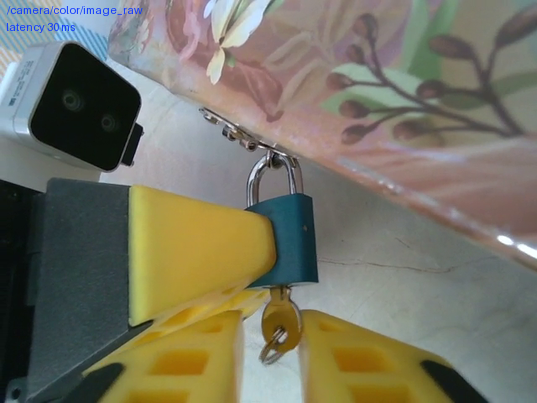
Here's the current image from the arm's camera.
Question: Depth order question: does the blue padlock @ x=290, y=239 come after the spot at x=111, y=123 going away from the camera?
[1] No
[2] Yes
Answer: 1

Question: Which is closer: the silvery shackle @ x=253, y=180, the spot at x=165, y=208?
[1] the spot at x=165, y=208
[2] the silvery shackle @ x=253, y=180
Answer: 1

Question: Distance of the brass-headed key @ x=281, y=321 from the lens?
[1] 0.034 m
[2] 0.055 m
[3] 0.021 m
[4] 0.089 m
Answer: 4

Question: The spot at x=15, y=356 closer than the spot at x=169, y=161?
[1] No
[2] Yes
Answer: 2

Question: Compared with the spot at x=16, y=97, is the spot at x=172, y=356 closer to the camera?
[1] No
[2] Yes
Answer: 2

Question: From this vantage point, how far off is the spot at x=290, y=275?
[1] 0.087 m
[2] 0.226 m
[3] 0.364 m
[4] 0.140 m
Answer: 1

